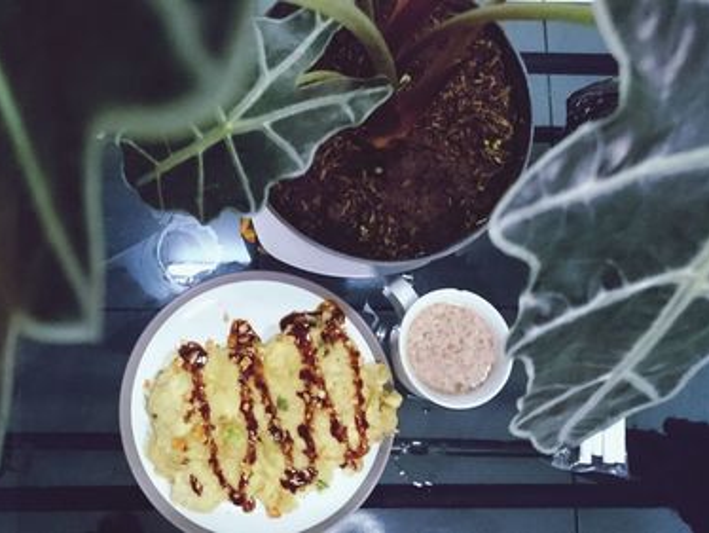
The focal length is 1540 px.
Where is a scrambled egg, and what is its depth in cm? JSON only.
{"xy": [275, 416], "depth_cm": 124.9}
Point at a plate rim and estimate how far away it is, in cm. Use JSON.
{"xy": [148, 338], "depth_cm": 121.4}
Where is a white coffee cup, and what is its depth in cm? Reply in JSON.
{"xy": [459, 300], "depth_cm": 120.6}
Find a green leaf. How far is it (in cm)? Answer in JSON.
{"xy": [254, 128], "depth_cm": 96.9}
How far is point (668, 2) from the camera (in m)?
0.749
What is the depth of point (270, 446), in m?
1.240
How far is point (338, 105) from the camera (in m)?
0.950
